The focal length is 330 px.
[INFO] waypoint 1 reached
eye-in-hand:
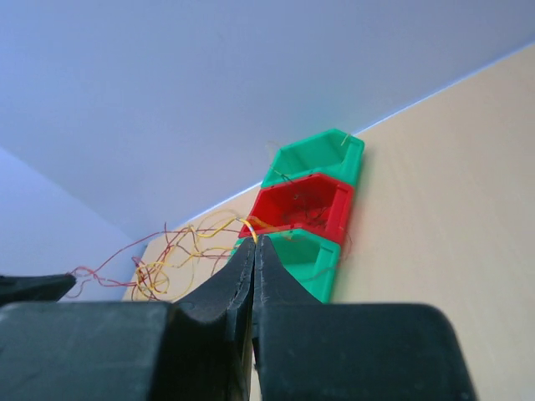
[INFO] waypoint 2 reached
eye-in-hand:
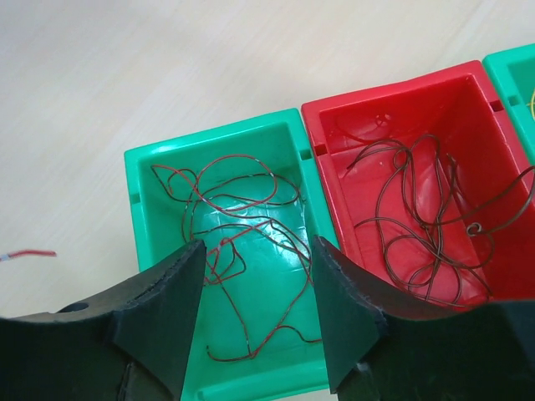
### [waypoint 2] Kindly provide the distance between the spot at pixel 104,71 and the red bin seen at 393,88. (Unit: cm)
From the spot at pixel 104,71 to the red bin seen at 393,88 it is 28.3 cm.

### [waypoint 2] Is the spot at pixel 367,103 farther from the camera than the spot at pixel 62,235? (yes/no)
No

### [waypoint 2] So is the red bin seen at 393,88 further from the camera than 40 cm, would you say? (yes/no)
No

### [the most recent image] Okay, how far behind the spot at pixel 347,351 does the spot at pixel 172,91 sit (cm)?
The distance from the camera to the spot at pixel 172,91 exceeds that to the spot at pixel 347,351 by 23.3 cm.

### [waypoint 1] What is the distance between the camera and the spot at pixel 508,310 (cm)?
Seen from the camera, the spot at pixel 508,310 lies at a depth of 33.0 cm.

